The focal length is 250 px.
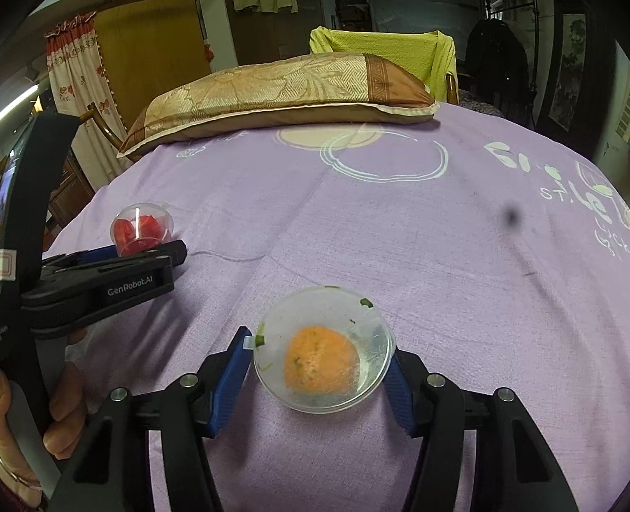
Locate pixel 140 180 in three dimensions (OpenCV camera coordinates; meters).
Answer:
(-0.254, -0.115, 0.296)

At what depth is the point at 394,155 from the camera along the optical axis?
0.252 m

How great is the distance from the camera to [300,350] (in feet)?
0.303

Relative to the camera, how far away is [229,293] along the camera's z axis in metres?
0.148

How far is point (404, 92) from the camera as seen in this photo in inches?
11.29

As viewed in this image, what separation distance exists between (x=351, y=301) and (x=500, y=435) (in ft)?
0.255

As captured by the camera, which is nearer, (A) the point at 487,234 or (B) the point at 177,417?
(B) the point at 177,417

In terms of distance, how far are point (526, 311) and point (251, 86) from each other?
0.430 m

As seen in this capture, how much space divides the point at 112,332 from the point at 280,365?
140 mm

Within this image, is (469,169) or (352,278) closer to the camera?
(352,278)

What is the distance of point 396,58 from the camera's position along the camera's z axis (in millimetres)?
709

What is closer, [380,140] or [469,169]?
[469,169]

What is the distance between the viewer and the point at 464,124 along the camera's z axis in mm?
319

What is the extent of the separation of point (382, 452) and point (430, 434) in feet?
0.162

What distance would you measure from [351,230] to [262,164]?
14.6cm

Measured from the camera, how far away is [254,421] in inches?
3.78

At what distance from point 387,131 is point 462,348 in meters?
0.290

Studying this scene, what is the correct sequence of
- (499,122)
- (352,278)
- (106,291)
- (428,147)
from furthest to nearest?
(499,122), (428,147), (352,278), (106,291)

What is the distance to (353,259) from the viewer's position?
158 millimetres

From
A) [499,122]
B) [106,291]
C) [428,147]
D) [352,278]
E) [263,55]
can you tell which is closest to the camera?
[106,291]

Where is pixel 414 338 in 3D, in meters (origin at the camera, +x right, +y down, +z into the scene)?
(0.051, 0.041, 0.117)

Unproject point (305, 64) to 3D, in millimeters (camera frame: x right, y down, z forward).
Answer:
(-14, -301, 314)

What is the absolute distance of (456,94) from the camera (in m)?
0.685
